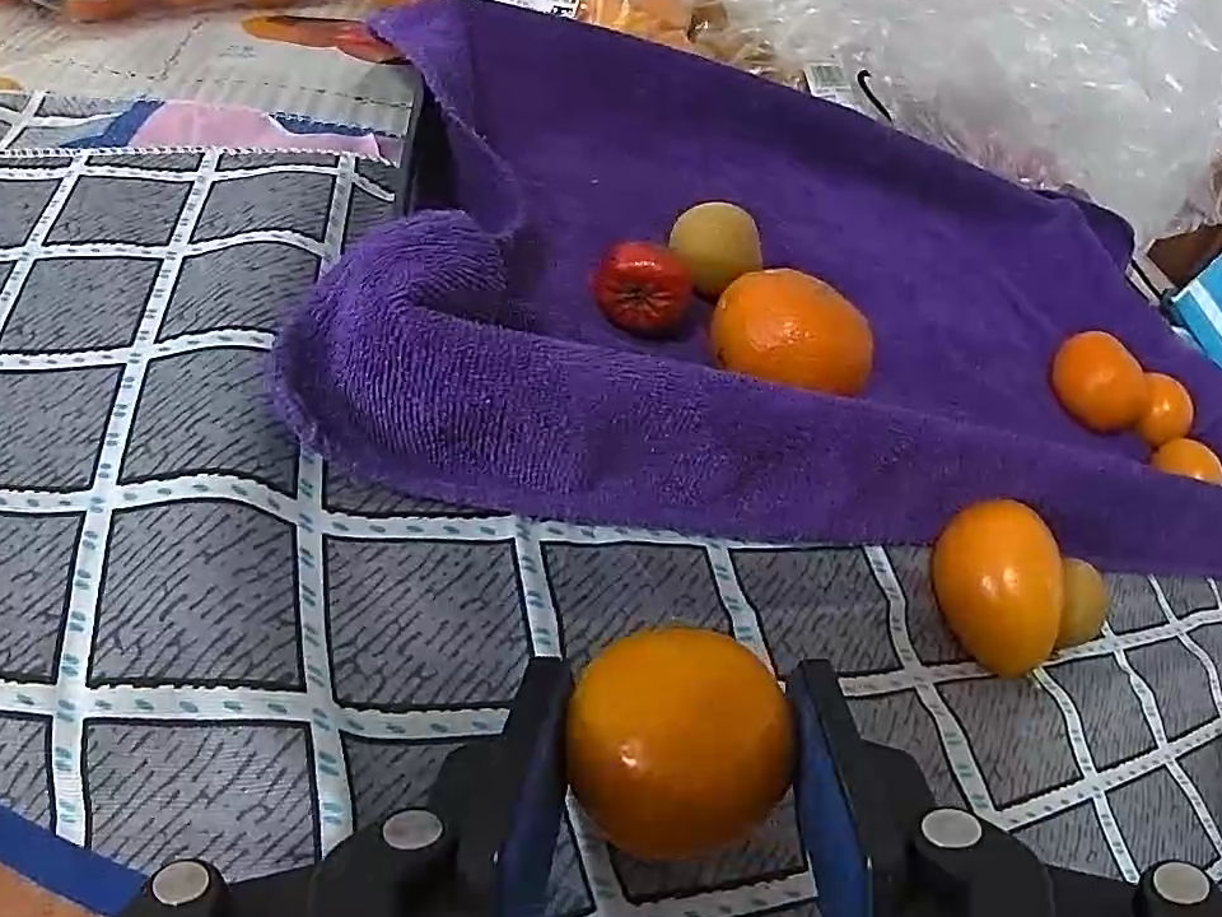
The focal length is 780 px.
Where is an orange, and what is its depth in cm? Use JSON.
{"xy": [680, 744], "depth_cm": 9.6}
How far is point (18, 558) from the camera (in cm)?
9.5
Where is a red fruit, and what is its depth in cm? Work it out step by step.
Position in the image: (638, 284)
Endpoints: (591, 275), (690, 300)
Apparent size = √((690 − 591)² + (300 − 275)²) = 102 px
Physical size ≈ 2.5 cm
Distance = focal length × physical size / apparent size = 780 × 2.5 / 102 = 19.1 cm
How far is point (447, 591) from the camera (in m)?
0.132
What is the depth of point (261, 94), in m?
0.216
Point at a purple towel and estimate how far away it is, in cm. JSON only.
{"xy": [453, 364], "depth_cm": 12.4}
